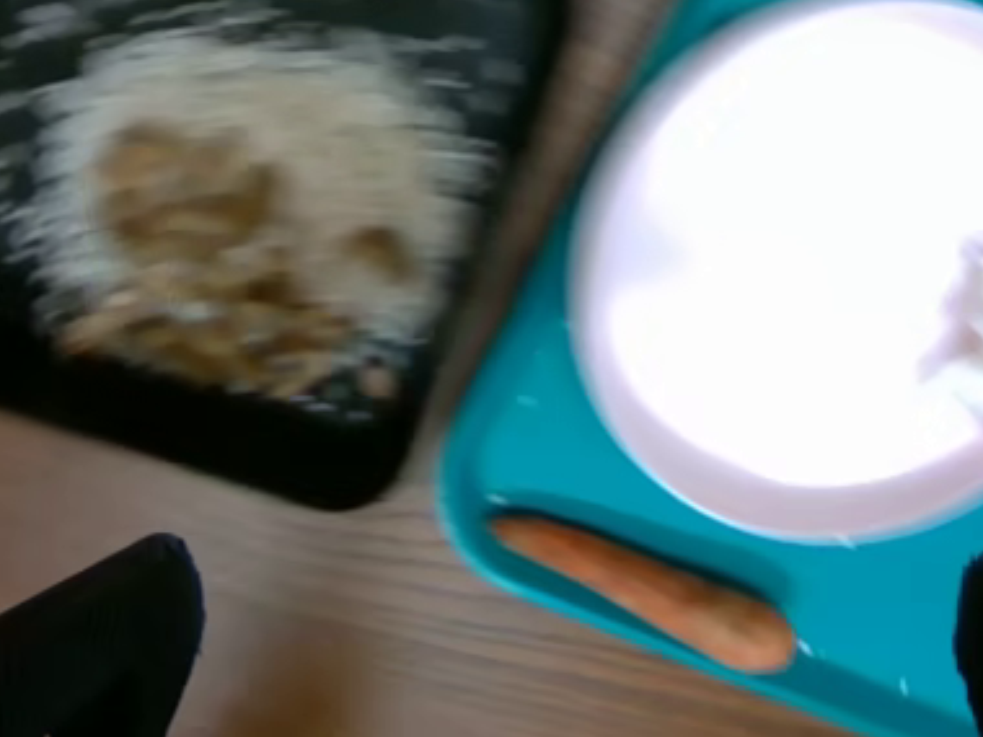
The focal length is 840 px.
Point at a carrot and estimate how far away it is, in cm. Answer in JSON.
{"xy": [730, 627], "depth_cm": 30.7}
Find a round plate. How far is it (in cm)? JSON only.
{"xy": [834, 140], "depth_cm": 27.4}
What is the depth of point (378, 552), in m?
0.314
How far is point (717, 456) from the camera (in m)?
0.305
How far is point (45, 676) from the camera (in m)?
0.069
